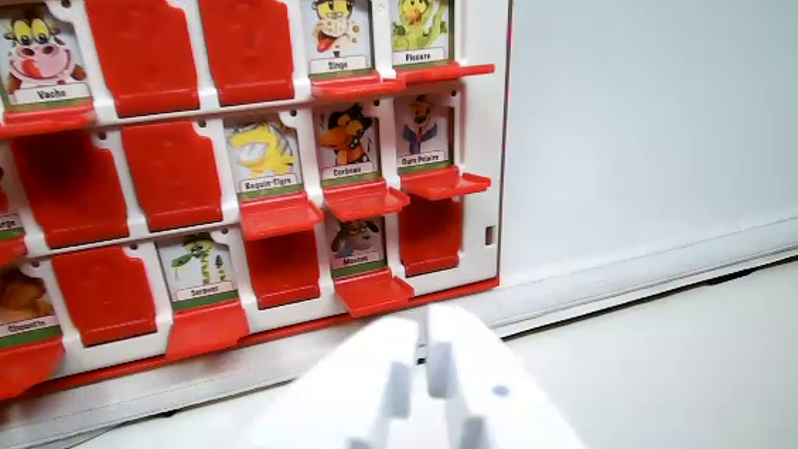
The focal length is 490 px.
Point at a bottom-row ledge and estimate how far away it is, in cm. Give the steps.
Location: (374, 292)
Edge pixels: (342, 301), (408, 283)
Span in the image = √((408 - 342)² + (301 - 283)²) = 68 px
Real span ≈ 2.8 cm
Distance = focal length × real span / span in the image = 490 × 2.8 / 68 = 20.2 cm
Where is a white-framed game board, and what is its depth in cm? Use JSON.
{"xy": [483, 21], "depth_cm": 18.4}
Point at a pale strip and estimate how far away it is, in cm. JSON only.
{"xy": [650, 265], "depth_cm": 25.8}
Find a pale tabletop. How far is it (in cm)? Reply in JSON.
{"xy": [685, 404], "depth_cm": 23.7}
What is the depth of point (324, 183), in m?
0.196
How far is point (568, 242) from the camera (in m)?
0.249
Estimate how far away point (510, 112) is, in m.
0.217
